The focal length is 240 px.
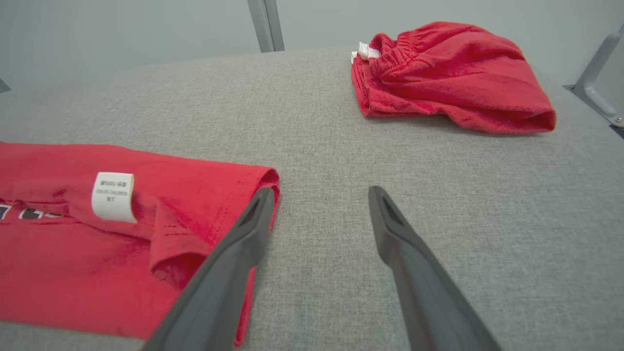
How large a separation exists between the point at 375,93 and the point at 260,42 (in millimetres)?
578

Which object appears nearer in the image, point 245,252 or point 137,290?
point 245,252

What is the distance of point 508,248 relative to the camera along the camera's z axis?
0.138m

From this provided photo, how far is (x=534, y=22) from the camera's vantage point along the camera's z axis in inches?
23.73

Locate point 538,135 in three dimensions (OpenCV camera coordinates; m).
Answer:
(0.186, -0.031, 0.192)

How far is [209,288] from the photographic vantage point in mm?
61

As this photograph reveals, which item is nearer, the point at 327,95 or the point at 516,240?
the point at 516,240

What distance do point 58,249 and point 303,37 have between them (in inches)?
26.74

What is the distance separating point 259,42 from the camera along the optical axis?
0.661 metres

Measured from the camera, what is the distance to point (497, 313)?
0.120m

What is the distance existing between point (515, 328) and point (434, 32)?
0.874 ft

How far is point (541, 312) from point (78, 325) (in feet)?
0.838

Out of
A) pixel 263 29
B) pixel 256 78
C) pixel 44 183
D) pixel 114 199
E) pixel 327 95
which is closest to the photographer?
pixel 114 199

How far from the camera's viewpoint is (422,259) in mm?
70

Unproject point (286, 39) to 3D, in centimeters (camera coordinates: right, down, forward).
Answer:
(-7.2, -37.3, 66.4)

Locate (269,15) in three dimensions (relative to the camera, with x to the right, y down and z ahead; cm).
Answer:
(-11.1, -41.3, 61.9)

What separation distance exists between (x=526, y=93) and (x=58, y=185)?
350mm

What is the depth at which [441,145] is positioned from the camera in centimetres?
19.2

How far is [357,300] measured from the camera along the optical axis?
0.431 ft

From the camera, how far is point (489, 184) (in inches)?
6.54

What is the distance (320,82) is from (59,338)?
11.76 inches

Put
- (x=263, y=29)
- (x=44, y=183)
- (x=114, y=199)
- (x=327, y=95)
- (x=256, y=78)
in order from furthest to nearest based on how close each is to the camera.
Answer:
(x=263, y=29) > (x=256, y=78) > (x=327, y=95) > (x=44, y=183) > (x=114, y=199)

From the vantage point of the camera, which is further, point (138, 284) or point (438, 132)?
point (438, 132)
